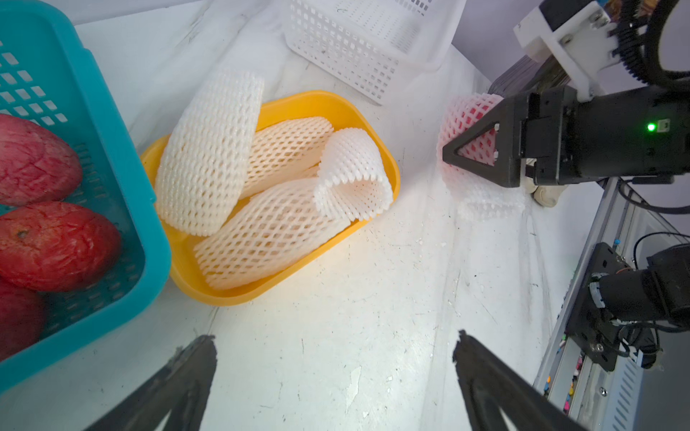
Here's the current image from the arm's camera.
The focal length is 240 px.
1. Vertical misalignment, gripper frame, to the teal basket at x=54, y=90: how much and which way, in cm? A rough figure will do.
up: 8 cm
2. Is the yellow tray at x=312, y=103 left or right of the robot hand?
left
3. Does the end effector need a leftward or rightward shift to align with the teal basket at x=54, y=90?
left
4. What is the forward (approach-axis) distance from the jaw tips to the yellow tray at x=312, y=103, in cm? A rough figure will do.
~26 cm
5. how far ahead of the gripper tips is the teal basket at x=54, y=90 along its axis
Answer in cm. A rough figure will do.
~19 cm
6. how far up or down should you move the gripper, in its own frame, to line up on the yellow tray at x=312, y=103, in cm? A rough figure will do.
up: 6 cm
